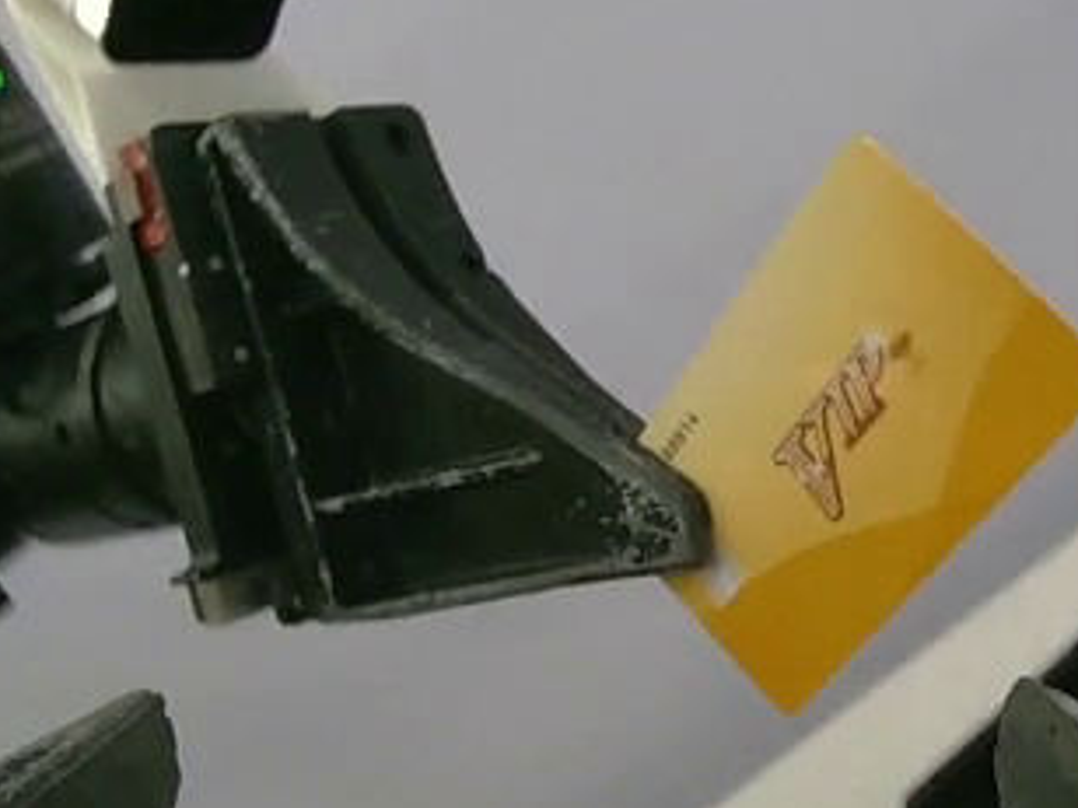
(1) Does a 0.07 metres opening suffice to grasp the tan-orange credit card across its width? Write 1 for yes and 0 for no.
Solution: 1
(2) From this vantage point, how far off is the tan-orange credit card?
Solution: Approximately 0.212 metres.
